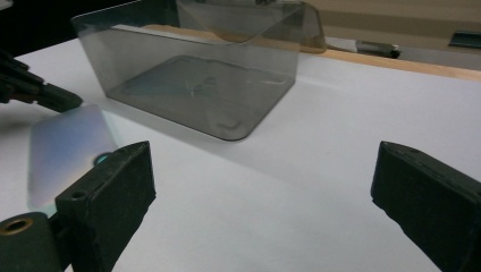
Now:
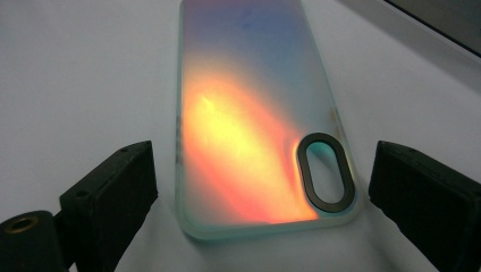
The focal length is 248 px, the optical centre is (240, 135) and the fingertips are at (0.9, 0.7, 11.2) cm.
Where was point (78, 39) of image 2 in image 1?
out of view
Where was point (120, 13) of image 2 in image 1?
out of view
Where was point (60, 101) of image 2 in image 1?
out of view
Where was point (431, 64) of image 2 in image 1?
[193, 144]
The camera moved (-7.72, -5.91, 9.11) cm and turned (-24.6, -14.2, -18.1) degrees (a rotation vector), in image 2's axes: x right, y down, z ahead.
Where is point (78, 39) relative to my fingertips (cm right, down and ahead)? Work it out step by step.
Same point in image 1: out of view, so can't triangulate
Estimated depth ≈ 15.5 cm
Right of the camera = (x - centre x) × depth / focal length = (78 - 240) × 15.5 / 248 = -10.1 cm
Down from the camera = (y - centre y) × depth / focal length = (39 - 135) × 15.5 / 248 = -6.0 cm
Offset = (right, down, depth) - fingertips = (-10.1, -6.0, 15.5) - (0.9, 0.7, 11.2) = (-11.0, -6.7, 4.3) cm
Would closing now pinch that exact spot? no
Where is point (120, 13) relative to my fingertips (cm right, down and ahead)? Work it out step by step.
Same point in image 1: out of view, so can't triangulate
Estimated depth ≈ 16.5 cm
Right of the camera ≈ -8.0 cm
Down from the camera ≈ -8.3 cm
Offset = (right, down, depth) - fingertips = (-8.0, -8.3, 16.5) - (0.9, 0.7, 11.2) = (-8.9, -9.0, 5.3) cm
Would closing now pinch that exact spot? no
